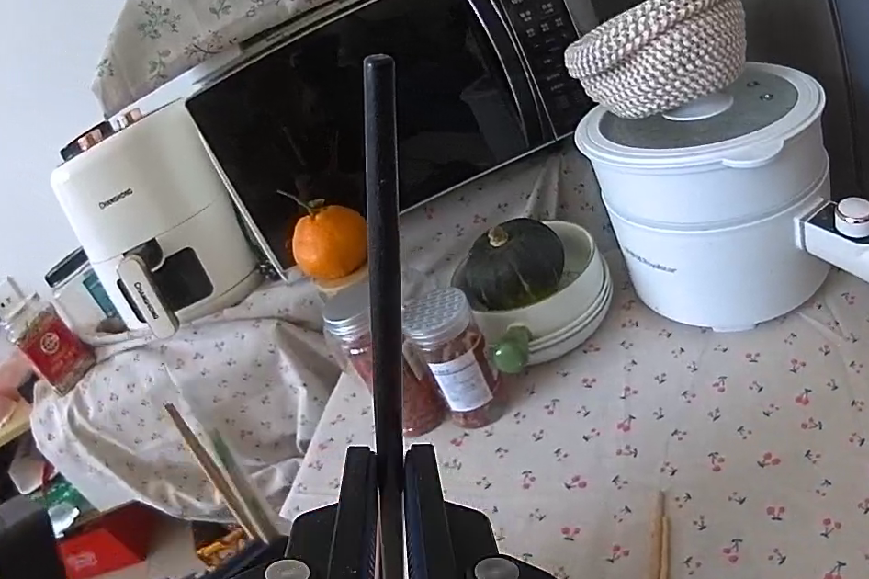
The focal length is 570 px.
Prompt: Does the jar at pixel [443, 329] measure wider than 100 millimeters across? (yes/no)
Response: no

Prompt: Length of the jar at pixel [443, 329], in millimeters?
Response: around 128 millimeters

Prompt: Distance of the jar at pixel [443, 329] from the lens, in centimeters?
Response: around 45 centimeters

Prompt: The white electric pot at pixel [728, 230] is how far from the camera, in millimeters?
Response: around 373 millimeters

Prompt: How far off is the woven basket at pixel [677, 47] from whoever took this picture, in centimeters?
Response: around 35 centimeters

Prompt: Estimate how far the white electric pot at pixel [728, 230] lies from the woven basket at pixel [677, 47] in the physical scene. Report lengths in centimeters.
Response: around 14 centimeters

